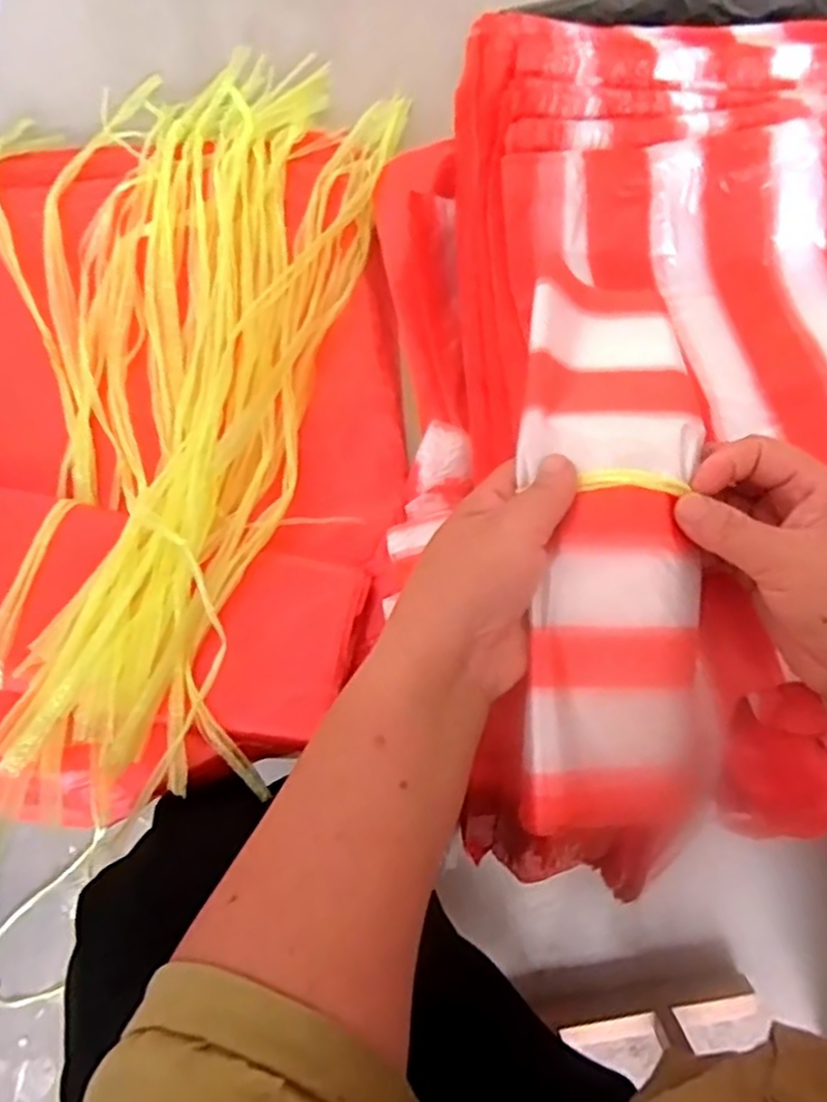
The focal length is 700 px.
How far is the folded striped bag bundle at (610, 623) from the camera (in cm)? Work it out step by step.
Edge pixels: (625, 291), (622, 900)
Physical size: about 30.0 cm
Apparent size = sqrt((625 - 622)^2 + (900 - 291)^2) = 609 px
Depth = focal length * physical size / apparent size = 700 * 30.0 / 609 = 34.5 cm
